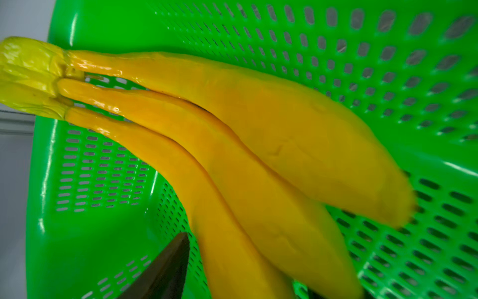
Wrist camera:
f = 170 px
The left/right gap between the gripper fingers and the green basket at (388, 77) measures 7 centimetres to the right.
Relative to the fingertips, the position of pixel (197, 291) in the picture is lower.
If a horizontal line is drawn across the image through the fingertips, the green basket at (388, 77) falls above it.
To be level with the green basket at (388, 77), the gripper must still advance 2 centimetres.
